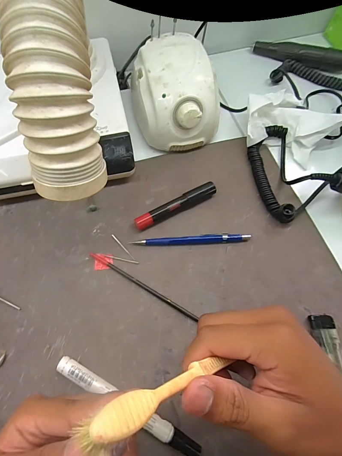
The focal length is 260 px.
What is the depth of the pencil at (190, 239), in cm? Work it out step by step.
Opposite edges: (130, 244), (251, 236)
Real size across the view: about 14.2 cm
Size in pixels = sqrt((251 - 130)^2 + (244 - 236)^2) = 121 px
Distance from the camera = focal length * real size / size in pixels = 260 * 14.2 / 121 = 30.5 cm
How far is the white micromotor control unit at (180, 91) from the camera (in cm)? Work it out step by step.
Opposite edges: (175, 32), (175, 151)
Real size across the view: about 16.1 cm
Size in pixels = 151 - 32 = 119 px
Distance from the camera = focal length * real size / size in pixels = 260 * 16.1 / 119 = 35.2 cm
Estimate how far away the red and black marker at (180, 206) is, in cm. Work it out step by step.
Opposite edges: (134, 225), (215, 186)
Real size across the view: about 11.0 cm
Size in pixels = sqrt((215 - 134)^2 + (225 - 186)^2) = 90 px
Distance from the camera = focal length * real size / size in pixels = 260 * 11.0 / 90 = 31.8 cm
